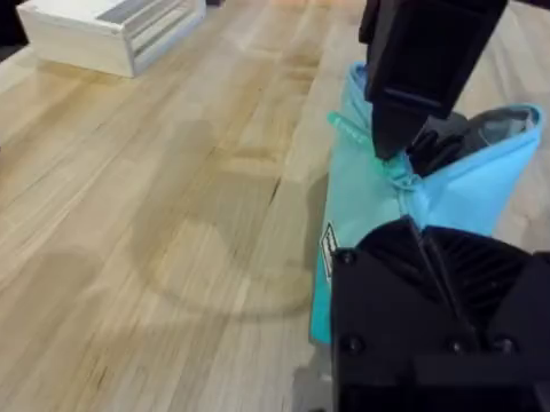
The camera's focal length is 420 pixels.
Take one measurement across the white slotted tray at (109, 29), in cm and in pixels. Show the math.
Physical size ≈ 16.7 cm
Edges: (29, 38), (181, 38)
Size in pixels = 181 - 29 = 152 px
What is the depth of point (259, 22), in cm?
63.1
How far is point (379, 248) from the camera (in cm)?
16.6
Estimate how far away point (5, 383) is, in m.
0.214
